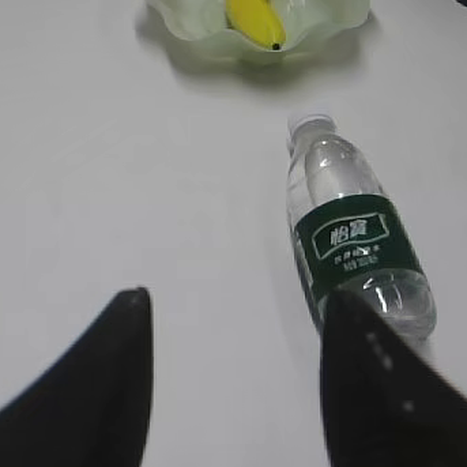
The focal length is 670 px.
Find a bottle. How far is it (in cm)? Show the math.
Position in the image: (351, 244)
Opposite edges: (294, 245), (398, 215)
Size in pixels = sqrt((398 - 294)^2 + (245 - 215)^2) = 108 px
Real size: about 6.4 cm
Depth = focal length * real size / size in pixels = 670 * 6.4 / 108 = 39.7 cm
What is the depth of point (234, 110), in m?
0.52
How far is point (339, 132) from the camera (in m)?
0.51
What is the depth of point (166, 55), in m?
0.56
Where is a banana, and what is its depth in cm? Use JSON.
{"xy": [252, 15], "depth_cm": 52.5}
